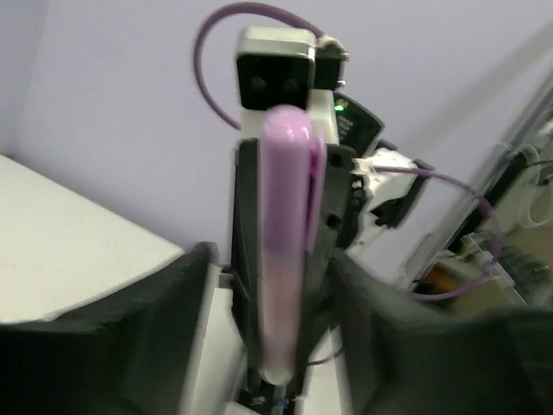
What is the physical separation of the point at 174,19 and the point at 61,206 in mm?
470

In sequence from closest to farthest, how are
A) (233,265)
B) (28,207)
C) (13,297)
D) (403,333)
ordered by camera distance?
(403,333), (233,265), (13,297), (28,207)

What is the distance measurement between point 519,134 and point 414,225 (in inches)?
10.90

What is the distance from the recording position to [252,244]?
20.3 centimetres

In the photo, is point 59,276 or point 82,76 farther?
point 82,76

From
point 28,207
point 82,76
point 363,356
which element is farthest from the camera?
point 82,76

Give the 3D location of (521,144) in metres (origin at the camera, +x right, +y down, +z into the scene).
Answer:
(0.493, -0.126, 0.711)

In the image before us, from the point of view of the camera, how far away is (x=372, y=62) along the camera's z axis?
2.374 feet

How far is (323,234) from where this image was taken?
0.178 meters

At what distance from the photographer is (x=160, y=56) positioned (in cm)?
78.9

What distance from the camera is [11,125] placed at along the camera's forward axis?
854mm

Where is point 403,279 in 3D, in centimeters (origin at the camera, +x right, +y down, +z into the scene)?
(30.4, 17.3, 85.4)

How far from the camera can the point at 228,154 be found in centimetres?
83.2

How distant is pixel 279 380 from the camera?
14.3 centimetres

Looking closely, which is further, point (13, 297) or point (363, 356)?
point (13, 297)

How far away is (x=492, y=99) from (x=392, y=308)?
78.9 centimetres

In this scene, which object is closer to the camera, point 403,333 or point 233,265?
point 403,333

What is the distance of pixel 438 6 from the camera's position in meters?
0.679

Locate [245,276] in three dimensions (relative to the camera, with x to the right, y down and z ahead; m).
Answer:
(-0.018, 0.040, 0.210)

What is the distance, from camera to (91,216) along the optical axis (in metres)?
0.810

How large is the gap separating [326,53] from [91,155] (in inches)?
32.91

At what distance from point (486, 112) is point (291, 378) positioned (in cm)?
76.0

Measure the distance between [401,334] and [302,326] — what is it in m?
0.094
